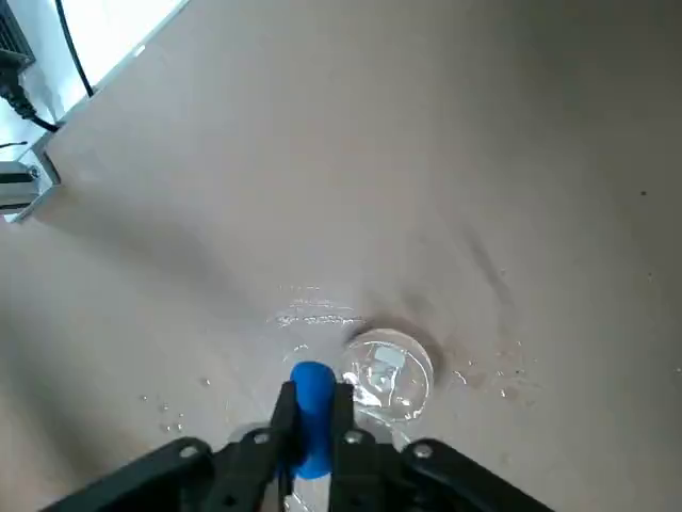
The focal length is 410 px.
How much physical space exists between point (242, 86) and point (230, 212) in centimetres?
10.4

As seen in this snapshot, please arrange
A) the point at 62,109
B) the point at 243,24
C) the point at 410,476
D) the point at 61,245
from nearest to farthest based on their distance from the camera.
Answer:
1. the point at 410,476
2. the point at 243,24
3. the point at 62,109
4. the point at 61,245

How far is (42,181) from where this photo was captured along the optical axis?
0.399 m

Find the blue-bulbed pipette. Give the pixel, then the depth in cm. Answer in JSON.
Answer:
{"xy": [311, 411], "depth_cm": 13.5}

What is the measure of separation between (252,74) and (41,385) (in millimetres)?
431

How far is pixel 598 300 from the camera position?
0.972ft

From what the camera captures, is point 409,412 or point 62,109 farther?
point 62,109

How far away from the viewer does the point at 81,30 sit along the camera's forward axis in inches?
14.17

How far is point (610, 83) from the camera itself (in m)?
0.266

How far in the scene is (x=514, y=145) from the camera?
0.947 feet

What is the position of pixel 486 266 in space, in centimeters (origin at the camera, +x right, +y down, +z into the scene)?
(10.9, 0.6, 31.2)

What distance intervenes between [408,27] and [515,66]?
0.079m

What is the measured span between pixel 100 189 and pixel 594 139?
0.416m

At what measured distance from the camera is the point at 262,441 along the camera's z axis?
107 millimetres

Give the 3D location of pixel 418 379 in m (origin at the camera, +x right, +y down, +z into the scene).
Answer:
(0.064, 0.102, 0.345)

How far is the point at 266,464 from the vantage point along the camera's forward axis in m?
0.097

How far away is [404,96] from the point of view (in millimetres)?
301
